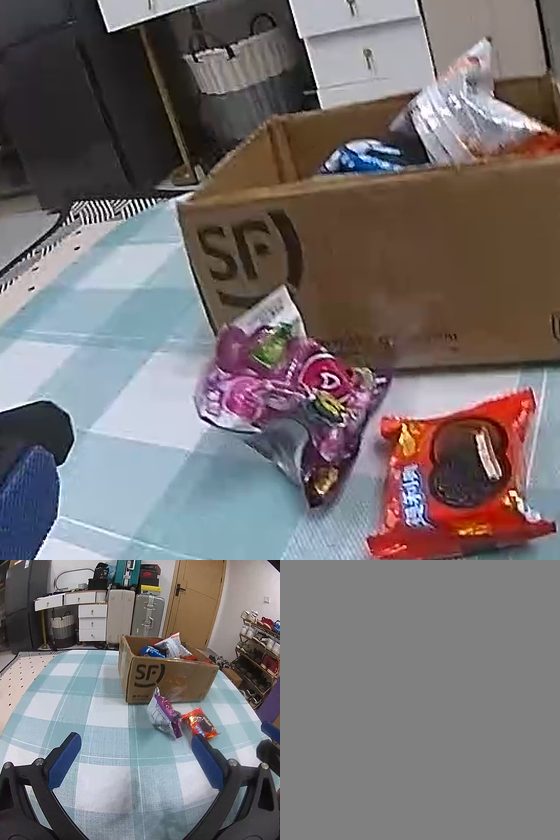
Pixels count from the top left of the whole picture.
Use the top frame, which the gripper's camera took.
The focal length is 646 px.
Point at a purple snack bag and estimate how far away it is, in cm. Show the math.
Pixel: (292, 401)
Edges: (218, 335), (360, 449)
Apparent span = sqrt((360 - 218)^2 + (449 - 335)^2) = 182 px
Physical span: about 7.8 cm
Depth = focal length * physical span / apparent span = 646 * 7.8 / 182 = 27.7 cm
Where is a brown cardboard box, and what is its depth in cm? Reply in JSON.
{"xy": [423, 259], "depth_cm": 27.2}
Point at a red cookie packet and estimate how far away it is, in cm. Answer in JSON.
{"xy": [460, 479], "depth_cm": 21.1}
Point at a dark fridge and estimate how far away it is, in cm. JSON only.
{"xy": [36, 8], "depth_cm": 197.2}
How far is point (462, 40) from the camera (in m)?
1.607
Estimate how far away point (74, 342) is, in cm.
44.5
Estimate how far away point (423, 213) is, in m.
0.261
